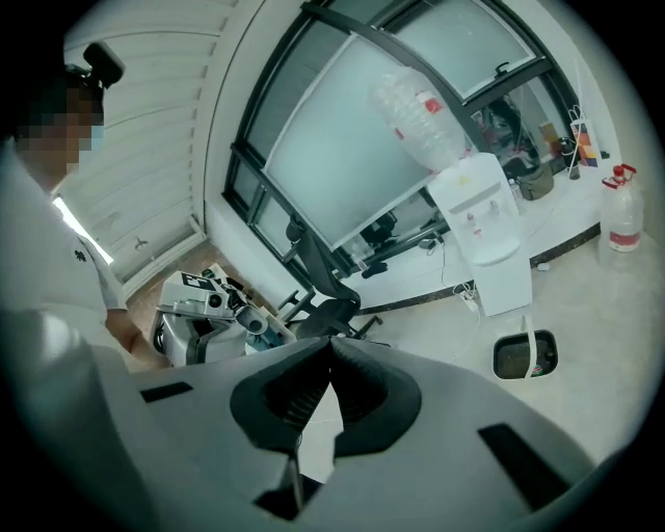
the point at (387, 327) camera depth (feet): 4
farther from camera (the point at (283, 126) vs the point at (239, 151)): point at (239, 151)
measured depth of the point at (272, 241) (feet): 8
measured distance the point at (272, 241) to the point at (328, 223) (feet): 4
the point at (276, 203) distance to camera (feet): 6
depth at the point at (306, 151) (feet): 4
the point at (328, 223) camera depth (feet): 6
